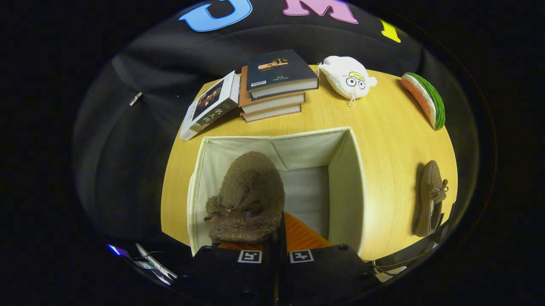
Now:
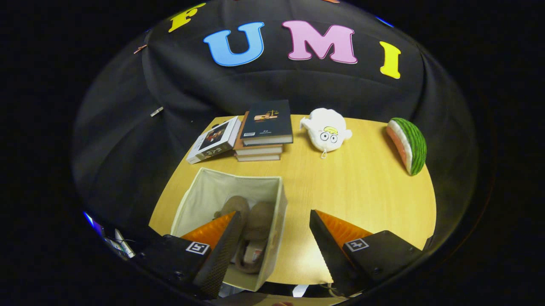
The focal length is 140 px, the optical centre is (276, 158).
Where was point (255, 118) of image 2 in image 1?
[260, 67]
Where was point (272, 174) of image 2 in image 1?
[297, 131]
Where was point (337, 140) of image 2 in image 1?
[365, 86]
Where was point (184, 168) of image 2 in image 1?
[179, 147]
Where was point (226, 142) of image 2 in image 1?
[228, 99]
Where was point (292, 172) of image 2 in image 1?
[321, 123]
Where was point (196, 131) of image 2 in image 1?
[184, 105]
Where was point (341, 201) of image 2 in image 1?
[385, 157]
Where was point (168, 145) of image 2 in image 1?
[158, 129]
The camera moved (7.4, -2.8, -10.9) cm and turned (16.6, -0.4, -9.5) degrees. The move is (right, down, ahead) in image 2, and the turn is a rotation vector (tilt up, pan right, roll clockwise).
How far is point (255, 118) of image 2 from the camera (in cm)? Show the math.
Match in image 1: (260, 67)
Lens distortion: too large to triangulate
Depth by eye: about 50.2 cm
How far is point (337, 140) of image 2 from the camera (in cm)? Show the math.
Match in image 1: (365, 86)
Lens distortion: too large to triangulate
Depth by eye: about 44.9 cm
